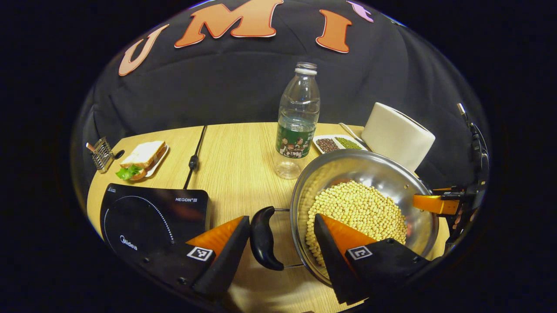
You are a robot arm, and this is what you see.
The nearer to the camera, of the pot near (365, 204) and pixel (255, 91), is the pot near (365, 204).
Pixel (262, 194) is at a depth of 0.235 m.
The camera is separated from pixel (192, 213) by 0.139 m.
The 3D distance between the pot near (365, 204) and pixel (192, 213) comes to 0.280 m.
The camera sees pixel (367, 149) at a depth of 0.380 m.
